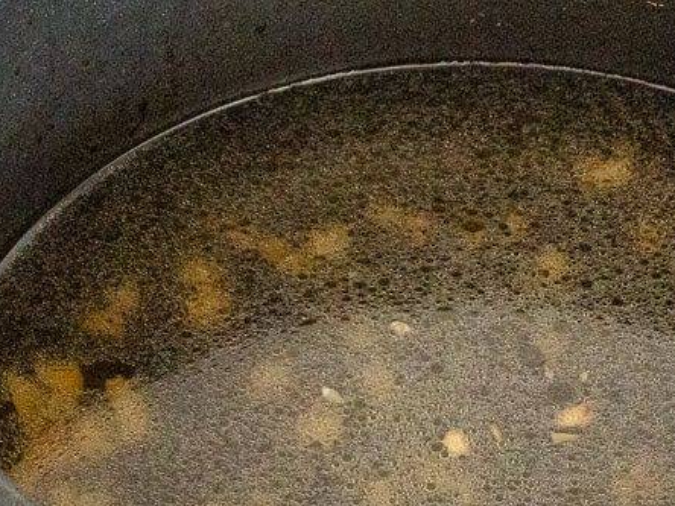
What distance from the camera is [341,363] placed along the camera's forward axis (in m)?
0.77

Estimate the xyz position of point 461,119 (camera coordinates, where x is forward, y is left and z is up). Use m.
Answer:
(0.84, -0.05, 0.05)

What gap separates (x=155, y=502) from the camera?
0.72 m

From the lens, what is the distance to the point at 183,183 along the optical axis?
2.71 feet

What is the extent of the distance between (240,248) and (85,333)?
67 millimetres

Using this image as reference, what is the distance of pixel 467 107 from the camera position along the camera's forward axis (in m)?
0.85

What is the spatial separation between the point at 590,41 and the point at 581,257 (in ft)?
0.30

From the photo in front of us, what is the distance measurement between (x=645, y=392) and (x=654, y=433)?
0.8 inches

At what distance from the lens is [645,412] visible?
75 centimetres

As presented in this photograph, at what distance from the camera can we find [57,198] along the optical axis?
81cm

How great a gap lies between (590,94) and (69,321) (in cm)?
22

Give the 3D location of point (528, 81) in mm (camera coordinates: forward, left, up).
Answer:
(852, -74, 67)

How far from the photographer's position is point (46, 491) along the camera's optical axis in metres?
0.73

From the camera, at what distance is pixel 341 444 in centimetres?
74

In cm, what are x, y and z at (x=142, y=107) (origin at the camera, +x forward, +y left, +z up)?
(82, 7, 5)

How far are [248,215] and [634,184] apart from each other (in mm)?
145

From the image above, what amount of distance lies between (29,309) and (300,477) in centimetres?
12

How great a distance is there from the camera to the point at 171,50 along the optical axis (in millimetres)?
805
